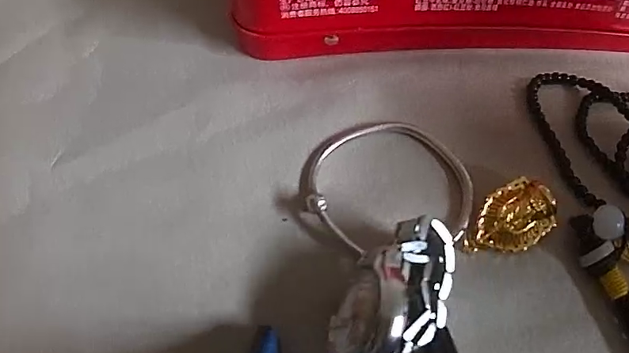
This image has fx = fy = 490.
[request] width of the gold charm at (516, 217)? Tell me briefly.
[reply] About 19 mm, judging by the image.
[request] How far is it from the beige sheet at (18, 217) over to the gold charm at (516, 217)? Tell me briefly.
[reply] Roughly 157 mm in a straight line.
